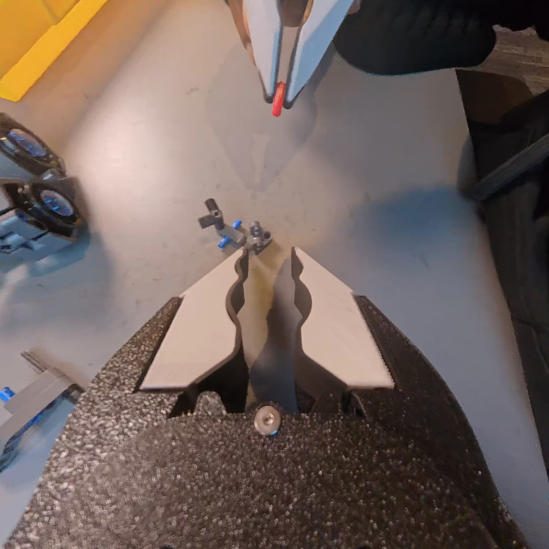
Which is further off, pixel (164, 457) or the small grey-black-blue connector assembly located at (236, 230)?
The small grey-black-blue connector assembly located at (236, 230)
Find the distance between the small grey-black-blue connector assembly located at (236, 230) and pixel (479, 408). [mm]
~198 millimeters
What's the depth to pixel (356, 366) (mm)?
~68 millimeters
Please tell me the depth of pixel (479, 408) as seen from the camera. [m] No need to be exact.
~0.15 meters
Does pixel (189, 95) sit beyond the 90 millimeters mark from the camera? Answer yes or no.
Yes
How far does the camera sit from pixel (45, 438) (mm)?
~124 millimeters
